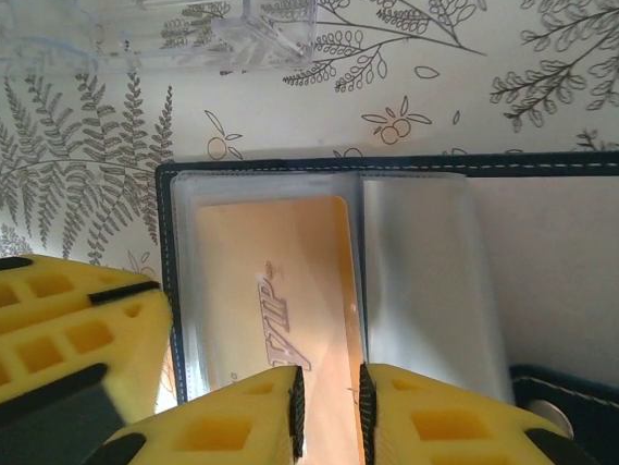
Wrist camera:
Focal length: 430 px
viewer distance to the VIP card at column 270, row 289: 5.2 inches
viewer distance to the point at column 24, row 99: 8.0 inches
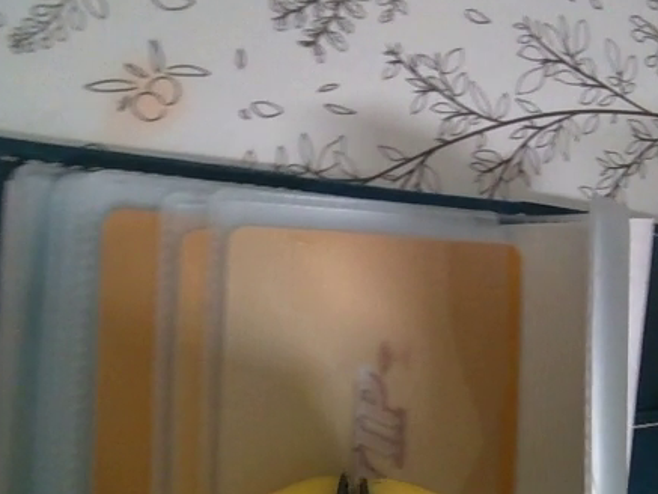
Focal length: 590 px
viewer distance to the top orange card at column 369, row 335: 4.0 inches
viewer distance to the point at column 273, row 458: 3.8 inches
